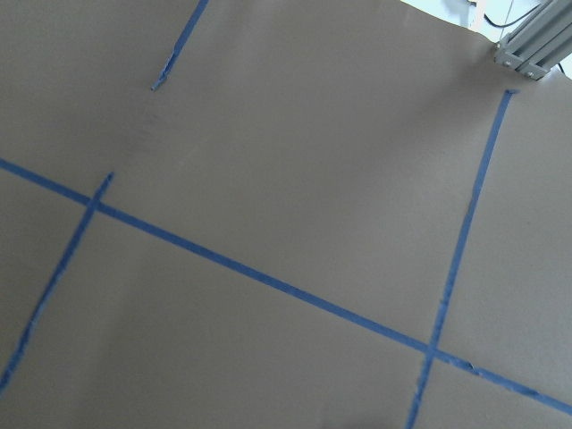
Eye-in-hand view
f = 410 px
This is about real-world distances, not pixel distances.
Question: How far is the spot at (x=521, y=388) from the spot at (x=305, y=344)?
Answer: 25.0 cm

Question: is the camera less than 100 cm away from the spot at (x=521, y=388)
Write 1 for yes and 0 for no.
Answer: 1

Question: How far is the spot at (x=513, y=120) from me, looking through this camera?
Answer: 52.7 cm

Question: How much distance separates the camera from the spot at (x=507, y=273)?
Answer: 48.7 cm

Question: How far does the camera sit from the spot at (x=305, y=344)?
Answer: 44.7 cm

